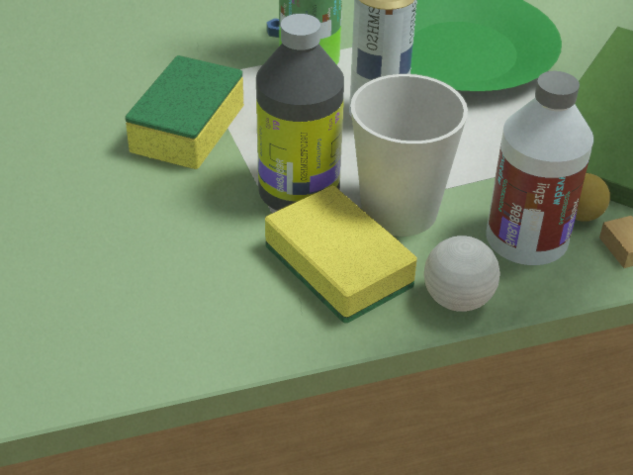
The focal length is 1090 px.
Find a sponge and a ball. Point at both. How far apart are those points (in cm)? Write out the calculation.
Sponge: pixel (340, 253), depth ≈ 82.8 cm
Ball: pixel (461, 273), depth ≈ 79.2 cm
Gap in the image plane ≈ 8.8 cm
Depth gap = 82.8 − 79.2 = 3.6 cm
Total distance = √(gap in the image plane² + depth gap²) = √(8.8² + 3.6²) = 9.5 cm
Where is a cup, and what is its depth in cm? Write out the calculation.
Location: (406, 166)
Edges: (375, 220), (419, 75)
Apparent span = √((419 − 375)² + (220 − 75)²) = 152 px
Physical span ≈ 12.1 cm
Distance from the camera = focal length × physical span ÷ apparent span = 1090 × 12.1 ÷ 152 = 86.8 cm
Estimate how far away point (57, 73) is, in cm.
105.2
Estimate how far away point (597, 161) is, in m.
0.94
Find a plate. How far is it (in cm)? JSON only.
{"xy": [483, 43], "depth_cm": 109.6}
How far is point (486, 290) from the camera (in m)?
0.80
